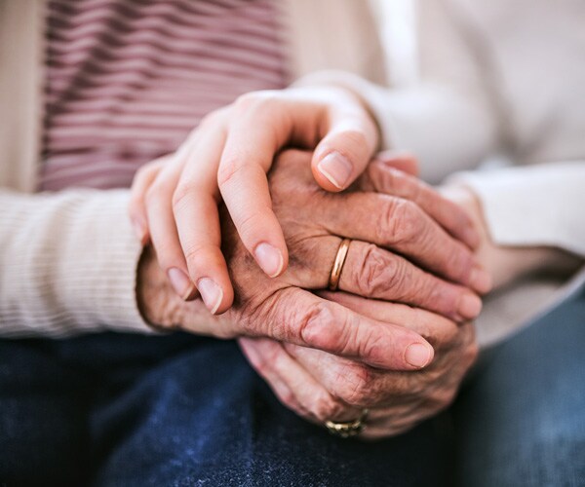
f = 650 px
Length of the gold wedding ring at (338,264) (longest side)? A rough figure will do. 21 mm.
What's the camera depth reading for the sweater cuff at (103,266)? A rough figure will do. 280 mm.
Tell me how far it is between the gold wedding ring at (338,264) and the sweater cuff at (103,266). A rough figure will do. 104 mm.
